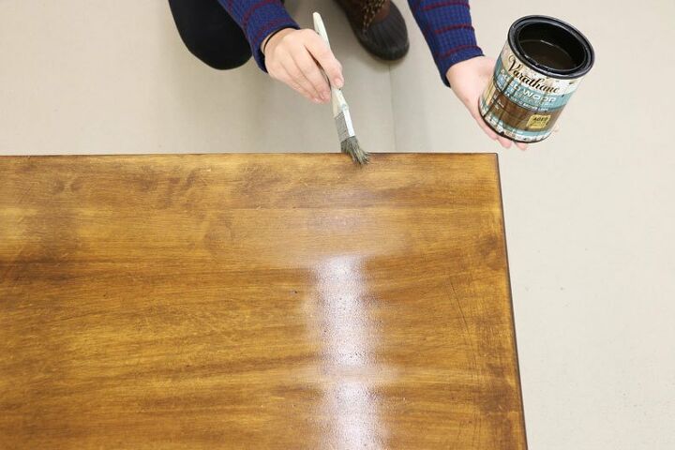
Question: Distance from camera: which is greater, the paintbrush located at [340, 110] or the can label? Return JSON.
Answer: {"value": "paintbrush"}

Question: I need to know which of the knit cuff located at [456, 59] and the varathane can located at [534, 78] is farther from the camera. Return JSON.
Answer: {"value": "knit cuff"}

Question: Need the paintbrush located at [340, 110]'s length. Answer in metres. Return JSON.
Answer: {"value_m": 0.216}

Question: How much does the metal can rim measure along its longest side in metres? Return JSON.
Answer: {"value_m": 0.102}

Question: Estimate the real-world distance between the paintbrush located at [340, 110] and the varathane can located at [534, 78]. Answer in metres. Return JSON.
Answer: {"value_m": 0.288}

Question: How wide does the paintbrush located at [340, 110] measure in metres? Return JSON.
Answer: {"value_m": 0.022}

